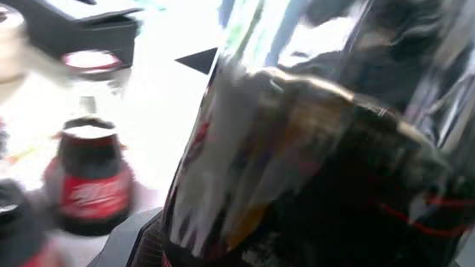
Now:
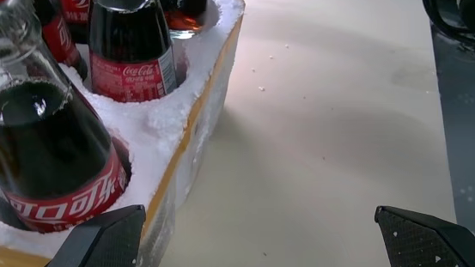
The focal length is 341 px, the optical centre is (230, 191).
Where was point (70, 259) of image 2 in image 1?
on the gripper
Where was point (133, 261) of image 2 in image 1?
on the gripper
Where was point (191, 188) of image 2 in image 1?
out of view
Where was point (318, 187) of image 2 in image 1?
out of view
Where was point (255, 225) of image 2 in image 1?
out of view
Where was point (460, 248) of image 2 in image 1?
on the gripper
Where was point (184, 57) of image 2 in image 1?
out of view
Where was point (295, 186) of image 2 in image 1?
out of view
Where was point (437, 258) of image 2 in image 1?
on the gripper
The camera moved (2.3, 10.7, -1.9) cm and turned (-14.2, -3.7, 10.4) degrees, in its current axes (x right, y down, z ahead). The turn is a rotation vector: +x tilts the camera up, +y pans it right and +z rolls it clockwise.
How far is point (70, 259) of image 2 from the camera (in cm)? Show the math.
Match in image 1: it moves with the camera, so can't triangulate
Depth by eye ~ 6.7 cm
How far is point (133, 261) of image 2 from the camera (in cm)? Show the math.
Match in image 1: it moves with the camera, so can't triangulate
Depth by eye ~ 9.1 cm
